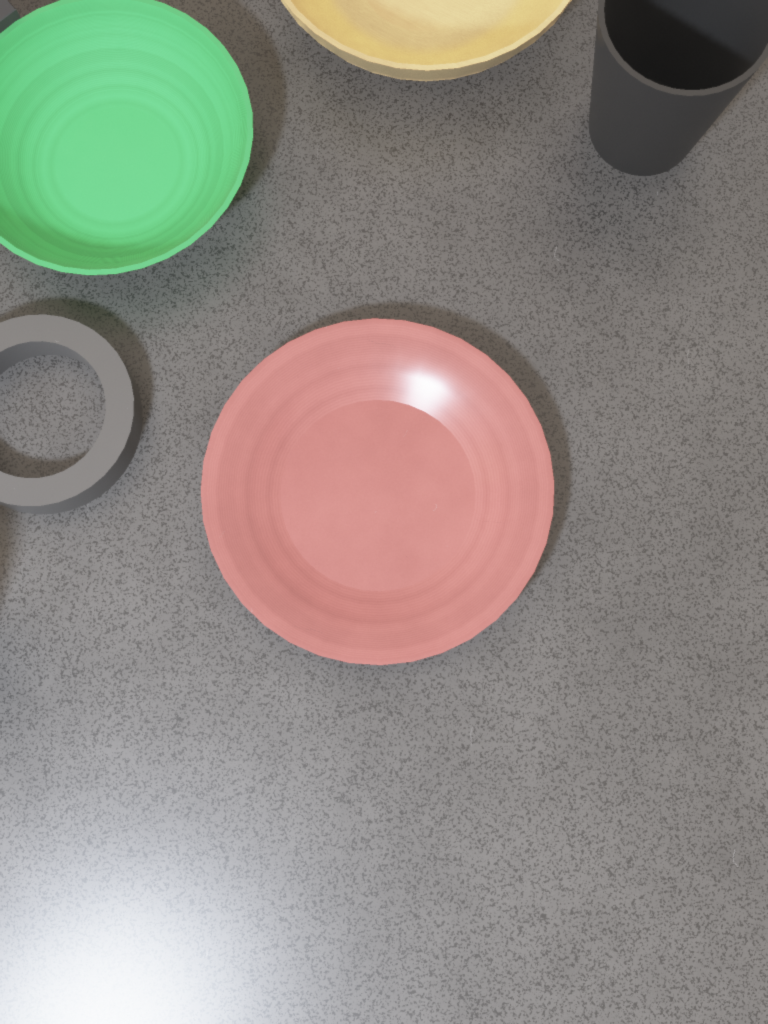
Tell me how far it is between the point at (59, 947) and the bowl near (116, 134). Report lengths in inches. about 17.7 inches
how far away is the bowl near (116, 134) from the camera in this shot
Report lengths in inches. about 28.2 inches
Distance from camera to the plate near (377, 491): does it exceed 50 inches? no
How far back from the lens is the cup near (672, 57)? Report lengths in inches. about 27.5 inches
